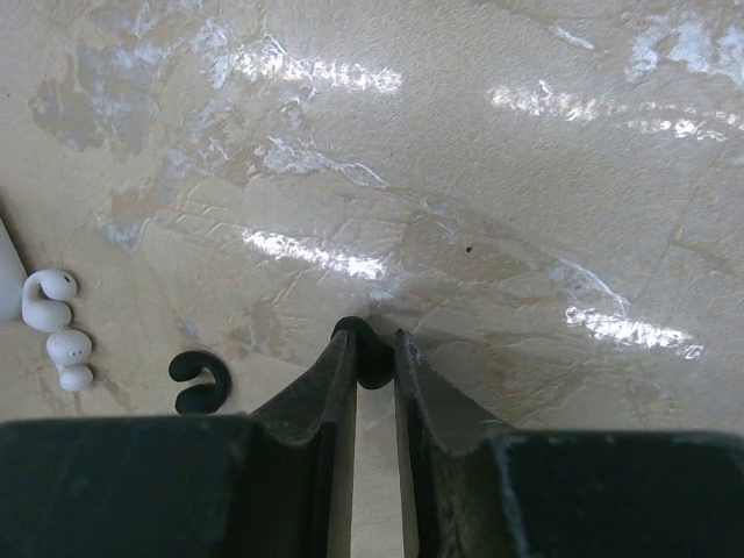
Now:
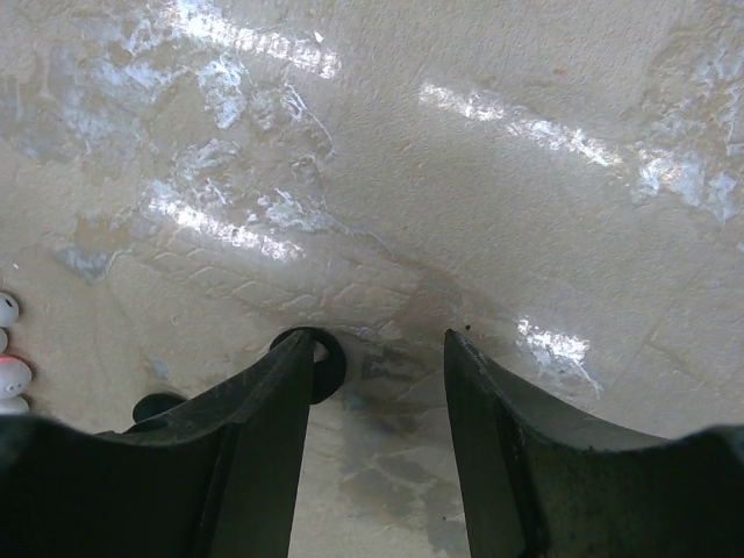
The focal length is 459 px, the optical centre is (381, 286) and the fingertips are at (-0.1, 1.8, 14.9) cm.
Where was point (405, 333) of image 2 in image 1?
[406, 264]
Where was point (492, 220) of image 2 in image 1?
[477, 130]
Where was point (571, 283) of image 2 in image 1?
[572, 185]
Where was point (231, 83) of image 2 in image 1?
[219, 43]
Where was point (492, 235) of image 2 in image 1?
[479, 146]
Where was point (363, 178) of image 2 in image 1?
[345, 111]
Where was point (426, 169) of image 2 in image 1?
[403, 89]
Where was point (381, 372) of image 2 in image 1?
[388, 308]
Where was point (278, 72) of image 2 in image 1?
[257, 24]
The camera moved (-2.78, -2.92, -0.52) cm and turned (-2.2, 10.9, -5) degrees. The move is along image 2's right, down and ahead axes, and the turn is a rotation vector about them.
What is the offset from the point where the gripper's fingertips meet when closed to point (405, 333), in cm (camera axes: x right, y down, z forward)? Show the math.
Same point in image 1: (406, 264)
Lens distortion: small
With the camera's turn undone = (406, 264) rotated by (2.2, -10.9, 5) degrees = (321, 244)
Parallax in y = 244 - 333 = -89 px
Pixels from centre = 244 - 286 = -42 px
Depth = (focal length · move down - pixels from centre · move ahead) / parallax = (459 · (-2.92) - (-42) · (-0.52)) / (-89) = (-1340.28 - 21.84) / (-89) = -1362.12 / (-89) = 15.3 cm
Right of the camera = (x - centre x) · depth / focal length = (405 - 381) · 15.3 / 459 = 0.8 cm
Down from the camera = (y - centre y) · depth / focal length = (333 - 286) · 15.3 / 459 = 1.6 cm
Offset = (right, down, depth) - fingertips = (0.8, 1.6, 15.3) - (-0.1, 1.8, 14.9) = (0.9, -0.2, 0.4) cm
Would the fingertips close on that exact spot? yes
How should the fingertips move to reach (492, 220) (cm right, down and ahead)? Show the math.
Same point in image 1: (477, 130)
Lens distortion: small
With the camera's turn undone = (477, 130) rotated by (2.2, -10.9, 5) degrees = (403, 119)
Parallax in y = 119 - 220 = -101 px
Pixels from centre = 119 - 286 = -167 px
Depth = (focal length · move down - pixels from centre · move ahead) / parallax = (459 · (-2.92) - (-167) · (-0.52)) / (-101) = (-1340.28 - 86.84) / (-101) = -1427.12 / (-101) = 14.1 cm
Right of the camera = (x - centre x) · depth / focal length = (492 - 381) · 14.1 / 459 = 3.4 cm
Down from the camera = (y - centre y) · depth / focal length = (220 - 286) · 14.1 / 459 = -2.0 cm
Offset = (right, down, depth) - fingertips = (3.4, -2.0, 14.1) - (-0.1, 1.8, 14.9) = (3.5, -3.8, -0.8) cm
Would the fingertips close on that exact spot? no
